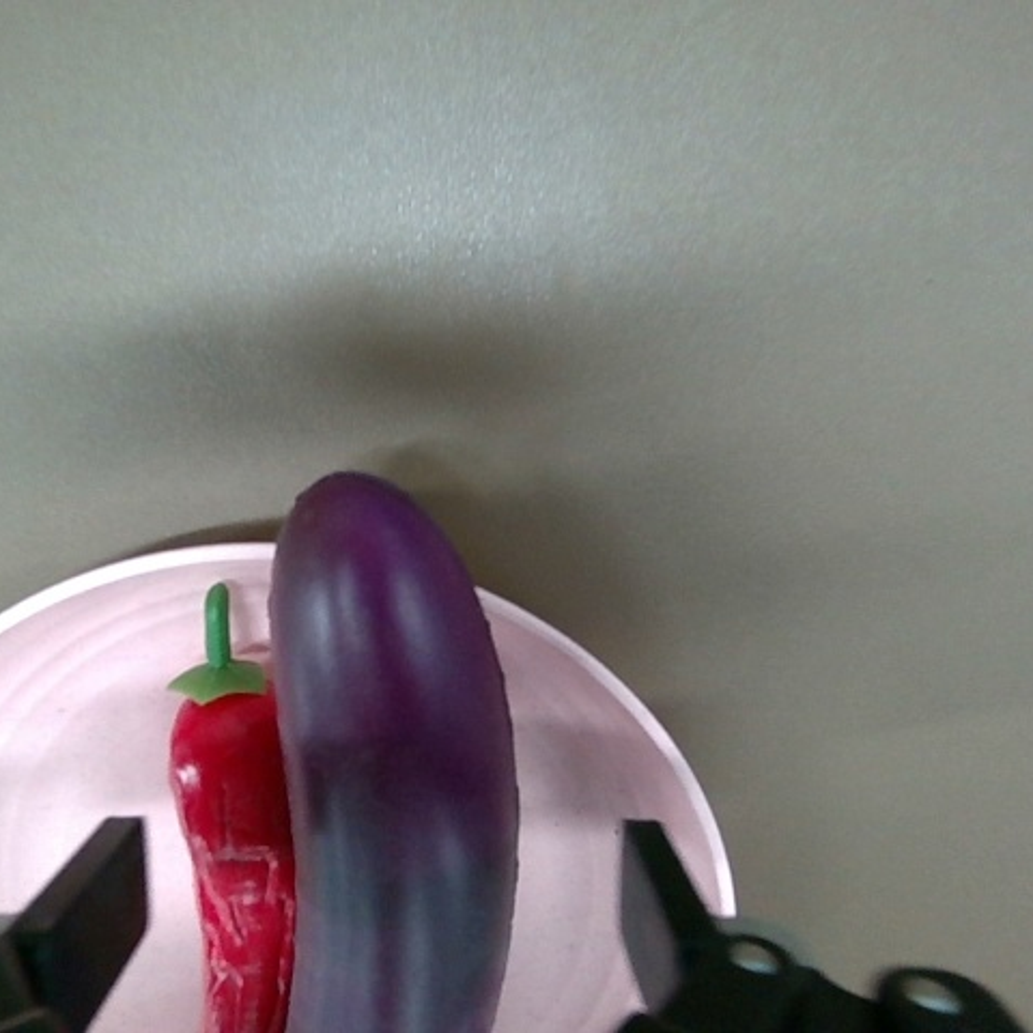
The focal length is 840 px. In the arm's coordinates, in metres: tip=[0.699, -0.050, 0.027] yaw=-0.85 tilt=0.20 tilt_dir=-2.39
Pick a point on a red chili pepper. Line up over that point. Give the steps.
Red chili pepper: pixel (235, 840)
Spot straight below the gripper: (386, 841)
Gap right in the image ~ -0.028 m
Gap up in the image ~ 0.006 m
Image right, in the arm's axes = (cos(yaw), sin(yaw)) = (cos(-0.85), sin(-0.85)) = (0.660, -0.751)
Image up, in the arm's axes = (-sin(yaw), cos(yaw)) = (0.751, 0.660)
Move = gap right * image right + gap up * image up = -0.028 * (0.660, -0.751) + 0.006 * (0.751, 0.660) = (-0.014, 0.025) m
Goal = tip + move = (0.699, -0.050) + (-0.014, 0.025) = (0.685, -0.025) m
Length of the move = sqrt((-0.014)**2 + 0.025**2) = 0.029 m
Already lined up (within 0.02 m)? 0.029 >= 0.02, so no
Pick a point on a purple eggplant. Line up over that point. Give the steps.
Purple eggplant: pixel (390, 754)
Spot straight below the gripper: (386, 841)
Gap right in the image ~ 0.004 m
Gap up in the image ~ 0.042 m
Image right, in the arm's axes = (cos(yaw), sin(yaw)) = (cos(-0.85), sin(-0.85)) = (0.660, -0.751)
Image up, in the arm's axes = (-sin(yaw), cos(yaw)) = (0.751, 0.660)
Move = gap right * image right + gap up * image up = 0.004 * (0.660, -0.751) + 0.042 * (0.751, 0.660) = (0.034, 0.025) m
Goal = tip + move = (0.699, -0.050) + (0.034, 0.025) = (0.733, -0.025) m
Length of the move = sqrt(0.034**2 + 0.025**2) = 0.042 m
Already lined up (within 0.02 m)? 0.042 >= 0.02, so no
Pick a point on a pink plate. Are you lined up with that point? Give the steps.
Pink plate: pixel (3, 754)
Spot straight below the gripper: (386, 841)
Gap right in the image ~ -0.086 m
Gap up in the image ~ 0.009 m
Image right, in the arm's axes = (cos(yaw), sin(yaw)) = (cos(-0.85), sin(-0.85)) = (0.660, -0.751)
Image up, in the arm's axes = (-sin(yaw), cos(yaw)) = (0.751, 0.660)
Move = gap right * image right + gap up * image up = -0.086 * (0.660, -0.751) + 0.009 * (0.751, 0.660) = (-0.050, 0.071) m
Goal = tip + move = (0.699, -0.050) + (-0.050, 0.071) = (0.649, 0.021) m
Length of the move = sqrt((-0.050)**2 + 0.071**2) = 0.087 m
Lined up (within 0.02 m)? 0.087 >= 0.02, so no
